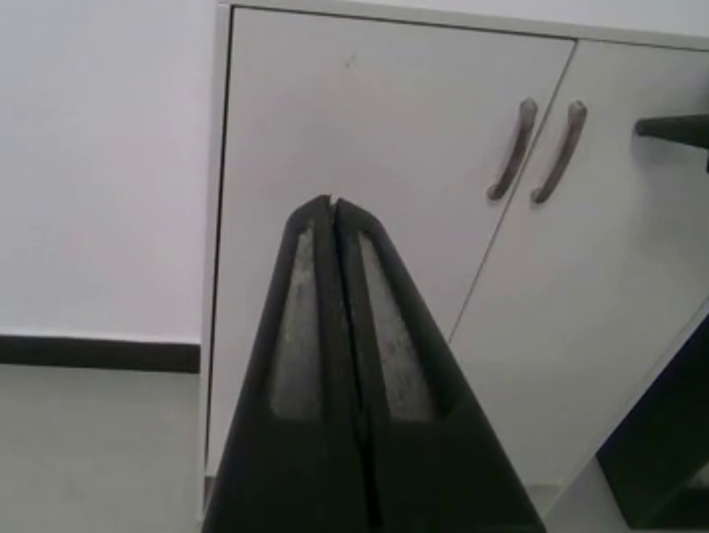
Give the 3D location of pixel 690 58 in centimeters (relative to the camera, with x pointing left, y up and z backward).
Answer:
(-24.7, 15.5, -50.6)

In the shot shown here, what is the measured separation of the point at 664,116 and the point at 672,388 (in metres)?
0.573

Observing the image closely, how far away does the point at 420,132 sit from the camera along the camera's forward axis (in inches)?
19.97

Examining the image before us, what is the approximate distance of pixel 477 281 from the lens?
0.641 meters

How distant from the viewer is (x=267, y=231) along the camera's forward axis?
0.544m

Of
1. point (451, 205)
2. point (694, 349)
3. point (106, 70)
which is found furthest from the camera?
point (694, 349)

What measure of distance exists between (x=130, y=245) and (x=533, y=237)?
57.4 cm

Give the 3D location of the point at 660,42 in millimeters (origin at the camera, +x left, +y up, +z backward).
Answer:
(-220, 163, -493)

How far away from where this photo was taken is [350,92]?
0.470 metres

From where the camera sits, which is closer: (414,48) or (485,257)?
(414,48)

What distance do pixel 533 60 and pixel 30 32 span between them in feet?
1.796

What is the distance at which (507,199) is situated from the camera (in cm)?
57.2

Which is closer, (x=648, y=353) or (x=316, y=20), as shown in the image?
(x=316, y=20)

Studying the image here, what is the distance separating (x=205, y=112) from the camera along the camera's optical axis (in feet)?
2.565

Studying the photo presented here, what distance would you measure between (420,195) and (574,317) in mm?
249

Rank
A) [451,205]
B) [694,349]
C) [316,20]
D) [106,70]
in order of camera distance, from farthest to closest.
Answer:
[694,349], [106,70], [451,205], [316,20]

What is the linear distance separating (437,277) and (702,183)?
23.7cm

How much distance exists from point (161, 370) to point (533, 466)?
60.5 cm

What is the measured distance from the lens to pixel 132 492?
949 mm

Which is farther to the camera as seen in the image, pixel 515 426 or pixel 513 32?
pixel 515 426

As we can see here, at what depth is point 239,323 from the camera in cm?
62.0

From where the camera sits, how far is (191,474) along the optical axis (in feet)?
3.243

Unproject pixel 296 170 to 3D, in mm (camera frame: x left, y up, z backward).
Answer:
(47, 76, -507)
